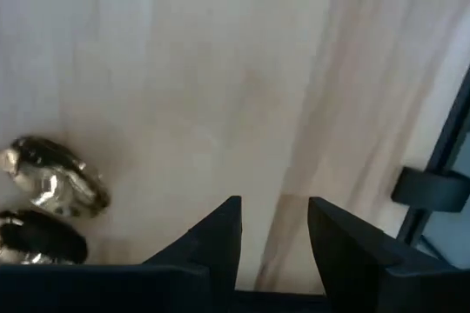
Question: What is the remaining forward travel for the fingers to reach the spoon at x=60, y=181?
(A) 12 centimeters
(B) 2 centimeters
(C) 4 centimeters
(D) 7 centimeters
Answer: C

Question: Is the spoon at x=60, y=181 leftwards compared to the claw?
(A) Yes
(B) No
Answer: A

